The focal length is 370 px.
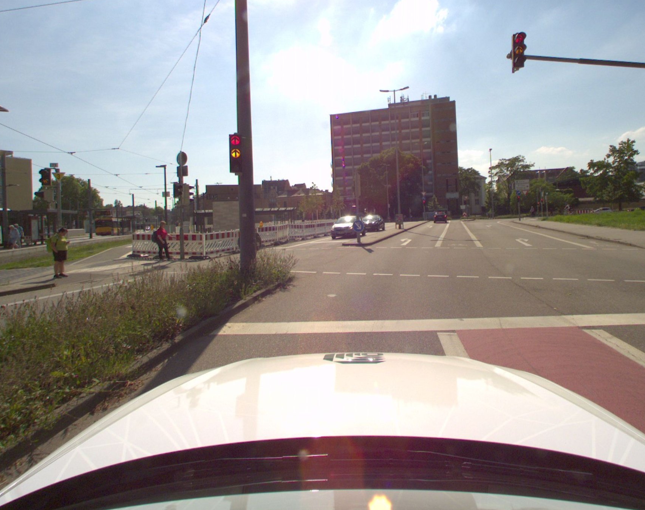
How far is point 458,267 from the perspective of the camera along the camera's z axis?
33.2 feet

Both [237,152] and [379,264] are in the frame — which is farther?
[379,264]

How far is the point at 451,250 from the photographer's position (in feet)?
46.8

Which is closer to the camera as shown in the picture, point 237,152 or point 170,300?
point 170,300

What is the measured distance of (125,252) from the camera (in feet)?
64.1

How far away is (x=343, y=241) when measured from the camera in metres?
21.6

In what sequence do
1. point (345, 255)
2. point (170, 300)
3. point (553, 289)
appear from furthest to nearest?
point (345, 255), point (553, 289), point (170, 300)

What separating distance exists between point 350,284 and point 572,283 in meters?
4.63

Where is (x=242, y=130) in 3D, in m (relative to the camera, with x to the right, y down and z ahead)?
(-1.74, -2.69, 7.95)

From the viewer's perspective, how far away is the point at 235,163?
7.75 metres

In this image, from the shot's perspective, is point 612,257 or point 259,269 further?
point 612,257

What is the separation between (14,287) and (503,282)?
39.3ft

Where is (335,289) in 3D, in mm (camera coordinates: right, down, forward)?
(301, 696, 7830)

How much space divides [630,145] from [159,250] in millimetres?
90824

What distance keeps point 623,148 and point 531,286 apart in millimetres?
91071

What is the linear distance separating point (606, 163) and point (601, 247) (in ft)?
257

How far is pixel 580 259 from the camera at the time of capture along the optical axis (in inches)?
428

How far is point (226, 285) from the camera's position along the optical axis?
5747mm

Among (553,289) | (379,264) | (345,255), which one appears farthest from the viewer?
(345,255)

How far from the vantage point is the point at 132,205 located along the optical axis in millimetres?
66968

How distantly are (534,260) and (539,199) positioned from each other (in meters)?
72.2

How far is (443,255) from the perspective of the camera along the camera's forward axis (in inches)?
506

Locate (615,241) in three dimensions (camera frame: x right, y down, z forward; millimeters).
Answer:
(13386, -576, 15799)
